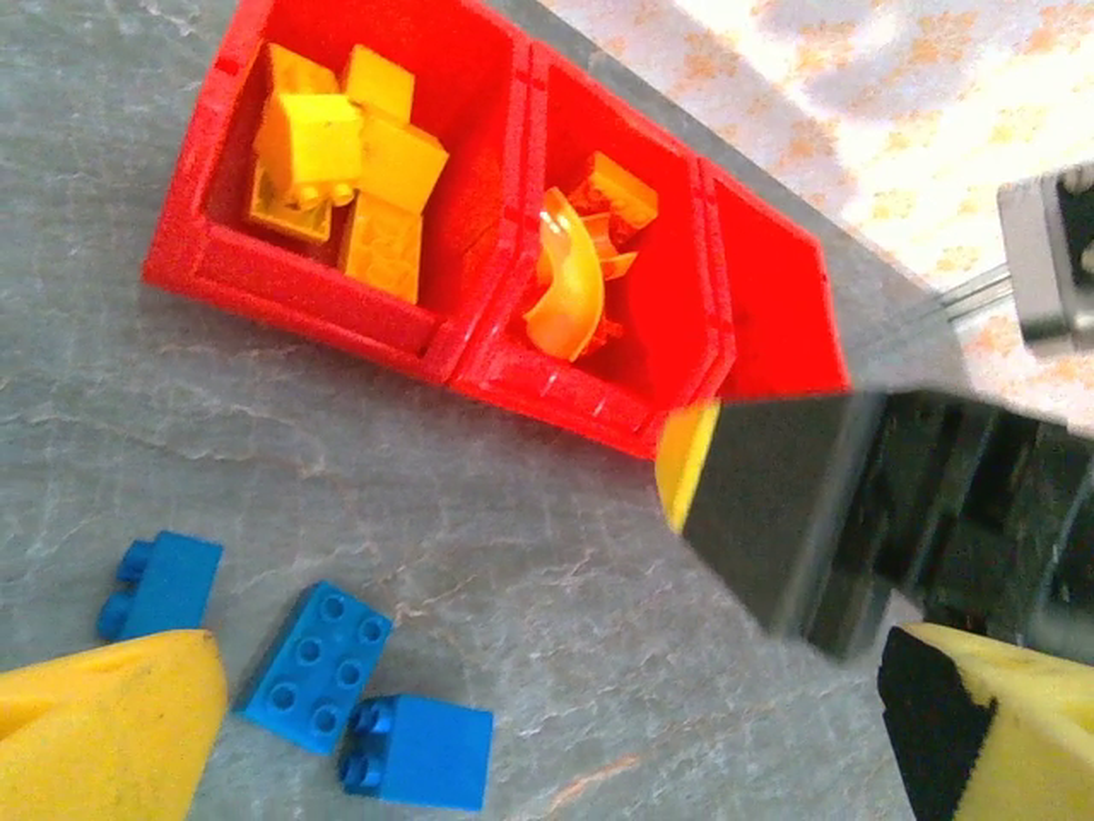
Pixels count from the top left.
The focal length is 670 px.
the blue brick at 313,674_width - 3.2 cm
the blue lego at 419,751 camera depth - 22.3 cm
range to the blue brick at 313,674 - 22.3 cm
